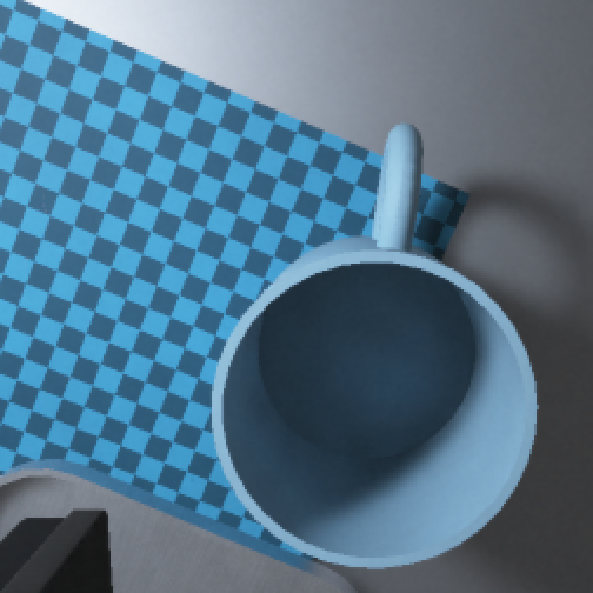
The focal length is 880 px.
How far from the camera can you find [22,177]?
0.34 metres

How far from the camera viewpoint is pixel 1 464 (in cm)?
34.8

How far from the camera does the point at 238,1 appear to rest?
12.85 inches

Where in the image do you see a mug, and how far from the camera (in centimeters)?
(375,394), 33.2 centimeters

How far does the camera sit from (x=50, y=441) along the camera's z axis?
0.34m

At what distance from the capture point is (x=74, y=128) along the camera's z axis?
1.090ft

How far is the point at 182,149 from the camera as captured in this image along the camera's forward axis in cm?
33.1

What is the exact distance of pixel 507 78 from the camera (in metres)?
0.32
